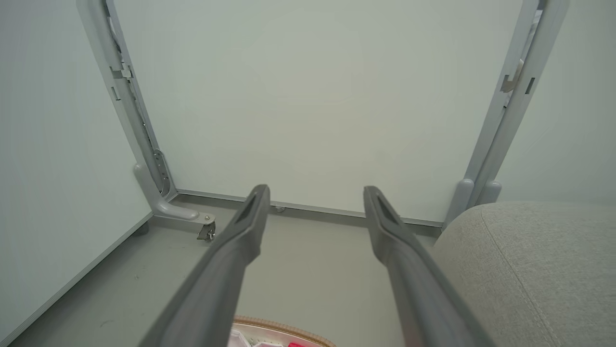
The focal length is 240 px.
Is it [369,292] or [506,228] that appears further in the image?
[369,292]

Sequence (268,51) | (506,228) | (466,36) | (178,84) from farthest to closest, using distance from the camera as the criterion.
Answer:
(178,84), (268,51), (466,36), (506,228)

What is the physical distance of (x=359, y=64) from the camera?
1.669ft

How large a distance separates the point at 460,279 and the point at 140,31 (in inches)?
32.76

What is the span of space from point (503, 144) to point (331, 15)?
0.47 m

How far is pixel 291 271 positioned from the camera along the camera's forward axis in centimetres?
61.0

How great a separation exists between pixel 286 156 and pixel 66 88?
0.50m

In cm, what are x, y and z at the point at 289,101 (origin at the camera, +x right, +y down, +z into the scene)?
(-4.3, -17.3, 58.1)

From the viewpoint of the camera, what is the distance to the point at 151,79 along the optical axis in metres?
0.62

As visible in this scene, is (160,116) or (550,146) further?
(160,116)

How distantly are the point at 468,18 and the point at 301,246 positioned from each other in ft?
2.13

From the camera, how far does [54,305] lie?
1.716 ft

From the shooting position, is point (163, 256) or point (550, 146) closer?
point (550, 146)

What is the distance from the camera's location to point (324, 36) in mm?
496

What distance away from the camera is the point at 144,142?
26.78 inches

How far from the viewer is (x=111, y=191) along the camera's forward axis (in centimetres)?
57.5

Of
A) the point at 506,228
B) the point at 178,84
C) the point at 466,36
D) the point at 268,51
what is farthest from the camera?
the point at 178,84

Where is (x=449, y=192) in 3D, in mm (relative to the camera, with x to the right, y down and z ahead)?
(368, 52, 605)

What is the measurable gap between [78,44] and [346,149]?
2.091 feet

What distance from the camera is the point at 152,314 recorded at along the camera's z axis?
51.9cm

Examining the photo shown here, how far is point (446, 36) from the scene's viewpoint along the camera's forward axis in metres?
0.45

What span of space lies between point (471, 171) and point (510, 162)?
0.08 m

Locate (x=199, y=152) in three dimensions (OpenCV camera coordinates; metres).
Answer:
(-0.326, -0.059, 0.711)
